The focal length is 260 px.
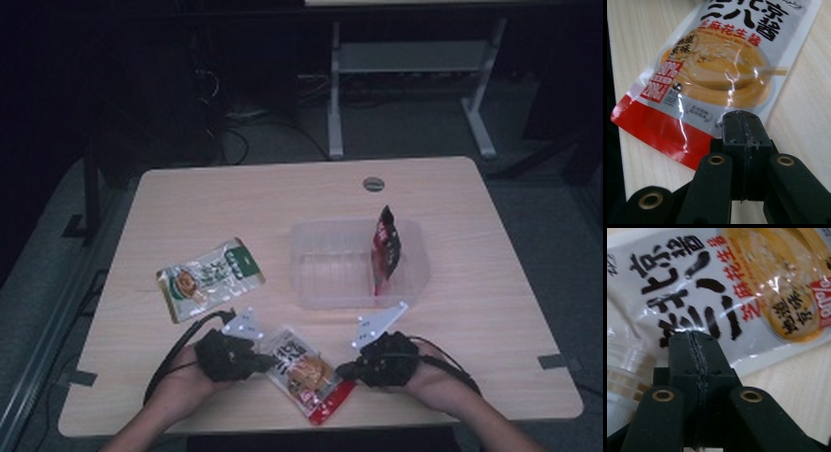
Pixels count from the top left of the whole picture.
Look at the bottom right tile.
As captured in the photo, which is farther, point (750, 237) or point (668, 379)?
point (750, 237)

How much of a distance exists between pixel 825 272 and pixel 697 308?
2.67 inches

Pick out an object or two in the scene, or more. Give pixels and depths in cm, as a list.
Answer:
- white spout [607, 394]: 9.0 cm

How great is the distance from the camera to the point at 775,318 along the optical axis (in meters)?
0.12

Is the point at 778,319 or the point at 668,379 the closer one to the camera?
the point at 668,379

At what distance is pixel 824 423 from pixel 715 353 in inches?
2.98

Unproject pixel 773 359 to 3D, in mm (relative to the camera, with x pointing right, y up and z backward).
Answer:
(24, -9, -130)

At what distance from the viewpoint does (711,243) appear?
126mm

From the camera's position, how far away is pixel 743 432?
64 mm

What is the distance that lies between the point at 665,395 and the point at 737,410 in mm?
19

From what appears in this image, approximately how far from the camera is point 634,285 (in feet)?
0.36

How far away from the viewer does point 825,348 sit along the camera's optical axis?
0.14 m

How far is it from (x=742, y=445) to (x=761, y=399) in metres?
0.01

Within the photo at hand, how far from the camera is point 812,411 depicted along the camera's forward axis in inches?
5.19

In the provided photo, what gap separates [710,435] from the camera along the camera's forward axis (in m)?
0.08

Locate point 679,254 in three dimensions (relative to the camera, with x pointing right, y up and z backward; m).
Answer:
(-0.019, 0.040, -0.121)

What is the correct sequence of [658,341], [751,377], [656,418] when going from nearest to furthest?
1. [656,418]
2. [658,341]
3. [751,377]

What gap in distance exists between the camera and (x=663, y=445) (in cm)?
5.2
